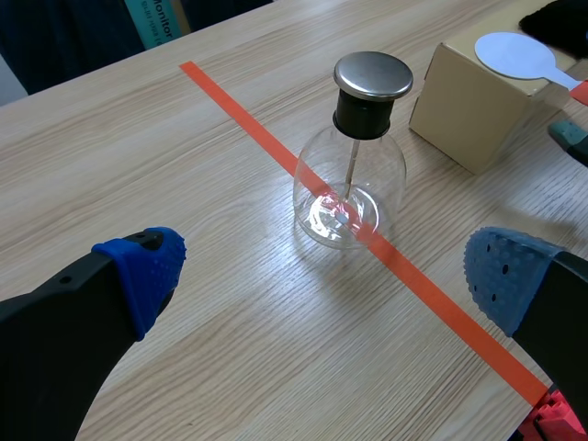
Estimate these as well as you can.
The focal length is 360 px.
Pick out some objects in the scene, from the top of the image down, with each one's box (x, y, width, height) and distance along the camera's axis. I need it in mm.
1. beige cardboard box: [410, 0, 176, 174]; 346 mm
2. teal box: [125, 0, 58, 50]; 548 mm
3. black cloth: [0, 0, 271, 94]; 497 mm
4. white plastic paddle: [475, 32, 113, 74]; 320 mm
5. glass bottle: [293, 51, 120, 198]; 272 mm
6. orange tape strip: [180, 62, 368, 344]; 272 mm
7. red plastic part: [518, 391, 70, 50]; 242 mm

